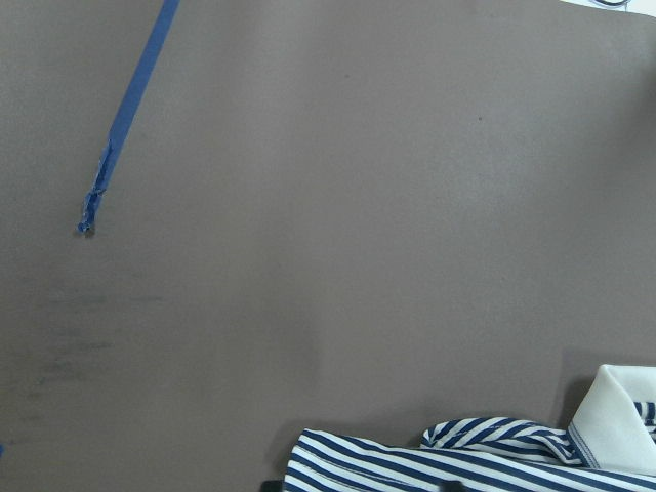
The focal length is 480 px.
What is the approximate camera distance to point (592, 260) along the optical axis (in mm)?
282

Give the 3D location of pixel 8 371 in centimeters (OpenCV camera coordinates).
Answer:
(-14.9, 5.7, 22.1)

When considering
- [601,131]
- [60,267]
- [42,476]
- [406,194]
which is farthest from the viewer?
[601,131]

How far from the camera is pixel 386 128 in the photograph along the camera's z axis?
296 mm

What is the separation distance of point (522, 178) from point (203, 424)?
23.0 cm

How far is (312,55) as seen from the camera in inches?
12.15

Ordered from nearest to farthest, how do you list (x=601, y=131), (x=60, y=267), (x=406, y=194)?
(x=60, y=267), (x=406, y=194), (x=601, y=131)

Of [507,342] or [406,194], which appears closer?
[507,342]

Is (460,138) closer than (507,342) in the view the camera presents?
No

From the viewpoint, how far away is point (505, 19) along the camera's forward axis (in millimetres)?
342

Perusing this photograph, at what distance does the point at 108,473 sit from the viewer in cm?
21.2

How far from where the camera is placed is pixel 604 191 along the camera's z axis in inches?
11.83

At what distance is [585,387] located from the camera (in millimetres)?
255

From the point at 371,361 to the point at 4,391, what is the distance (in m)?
0.173

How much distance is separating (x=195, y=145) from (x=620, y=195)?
26.4 centimetres

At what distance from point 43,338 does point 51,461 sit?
5.6cm

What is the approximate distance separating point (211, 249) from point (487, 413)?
0.166 metres

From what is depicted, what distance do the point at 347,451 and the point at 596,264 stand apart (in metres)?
0.181

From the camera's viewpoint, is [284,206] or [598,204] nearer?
[284,206]

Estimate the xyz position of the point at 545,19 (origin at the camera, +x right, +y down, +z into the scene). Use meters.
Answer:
(0.159, -0.167, 0.347)

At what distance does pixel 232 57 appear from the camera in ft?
0.984

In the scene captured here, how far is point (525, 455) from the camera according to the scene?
23.1 cm

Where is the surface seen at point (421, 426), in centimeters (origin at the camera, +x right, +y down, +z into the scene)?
(4.6, 8.8, 23.7)
